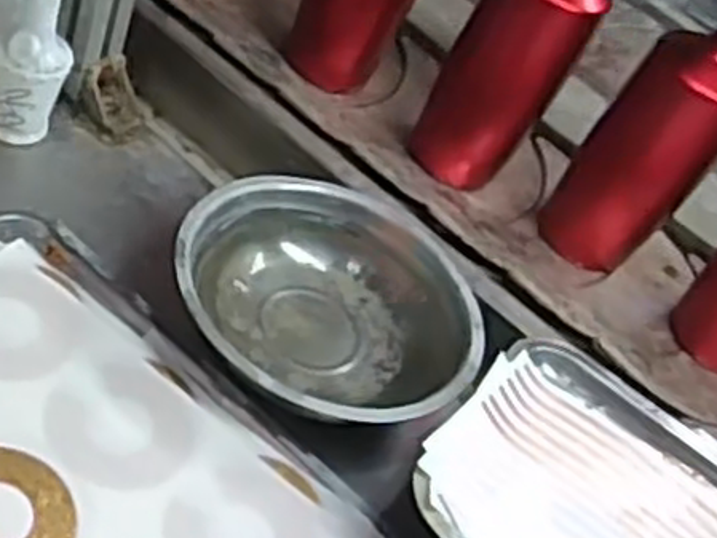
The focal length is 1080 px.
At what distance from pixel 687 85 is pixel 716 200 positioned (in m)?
0.245

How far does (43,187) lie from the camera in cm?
74.4

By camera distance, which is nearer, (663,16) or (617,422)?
(617,422)

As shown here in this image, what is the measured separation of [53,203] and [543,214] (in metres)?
0.382

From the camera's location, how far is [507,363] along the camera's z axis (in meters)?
0.686

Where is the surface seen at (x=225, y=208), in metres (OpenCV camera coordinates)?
(-0.088, -0.040, 0.710)

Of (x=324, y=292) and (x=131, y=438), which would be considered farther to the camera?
(x=324, y=292)

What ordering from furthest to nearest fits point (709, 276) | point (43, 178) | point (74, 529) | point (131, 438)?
point (709, 276) > point (43, 178) > point (131, 438) > point (74, 529)

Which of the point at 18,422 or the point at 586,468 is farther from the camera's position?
the point at 586,468

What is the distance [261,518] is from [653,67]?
41.9 cm

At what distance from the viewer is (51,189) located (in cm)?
74.6

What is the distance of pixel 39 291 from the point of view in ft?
2.151

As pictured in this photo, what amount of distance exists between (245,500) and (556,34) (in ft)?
1.331

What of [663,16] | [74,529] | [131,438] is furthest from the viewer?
[663,16]

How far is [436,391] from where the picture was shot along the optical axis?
0.686 m

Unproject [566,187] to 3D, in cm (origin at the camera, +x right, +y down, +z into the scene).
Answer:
(15.5, -6.1, 86.6)

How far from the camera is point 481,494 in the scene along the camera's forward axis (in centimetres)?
61.3

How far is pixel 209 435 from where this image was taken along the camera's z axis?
0.632m

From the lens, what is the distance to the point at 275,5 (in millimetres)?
965

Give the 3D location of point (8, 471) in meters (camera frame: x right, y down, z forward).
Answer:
(-0.189, 0.110, 0.560)

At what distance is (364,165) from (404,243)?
97 millimetres

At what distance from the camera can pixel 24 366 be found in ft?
2.027

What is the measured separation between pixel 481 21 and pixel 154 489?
429 millimetres
